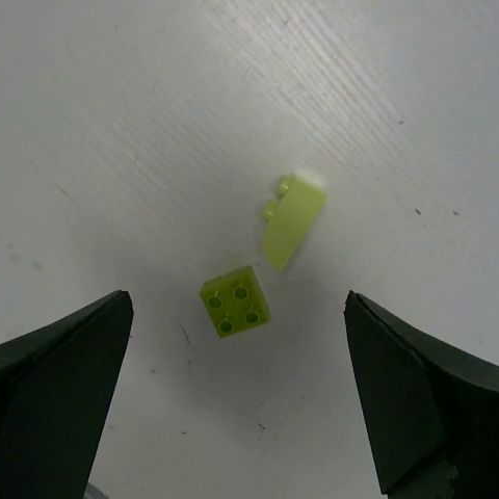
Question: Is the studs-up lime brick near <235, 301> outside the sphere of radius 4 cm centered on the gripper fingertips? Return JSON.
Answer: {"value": true}

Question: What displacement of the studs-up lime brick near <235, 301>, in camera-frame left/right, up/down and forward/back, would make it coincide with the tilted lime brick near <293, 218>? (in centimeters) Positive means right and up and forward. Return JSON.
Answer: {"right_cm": 3.1, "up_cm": 4.5, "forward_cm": -2.5}

